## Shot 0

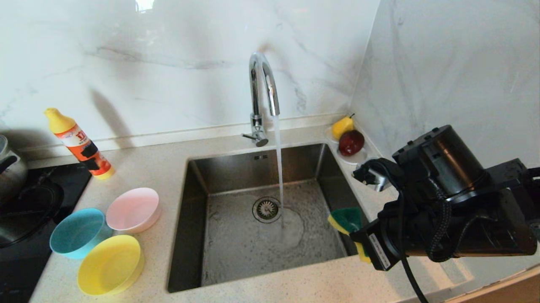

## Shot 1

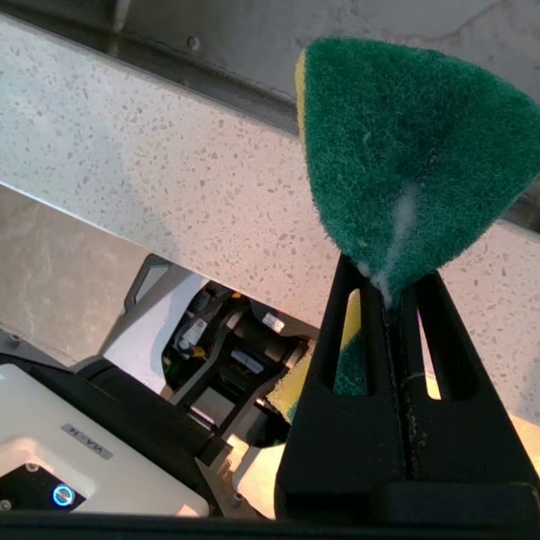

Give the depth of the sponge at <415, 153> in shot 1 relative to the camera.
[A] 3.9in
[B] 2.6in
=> A
